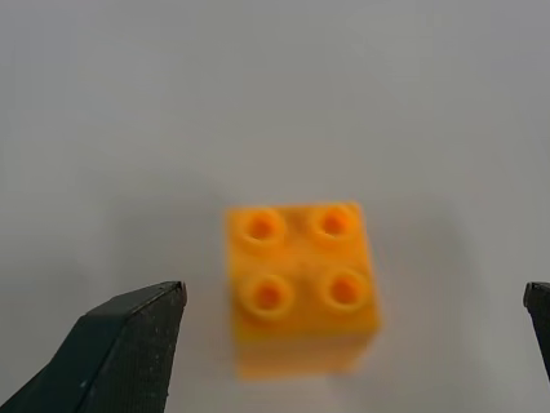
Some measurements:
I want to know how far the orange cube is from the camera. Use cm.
11.0 centimeters
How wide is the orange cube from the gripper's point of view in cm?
3.1 centimeters
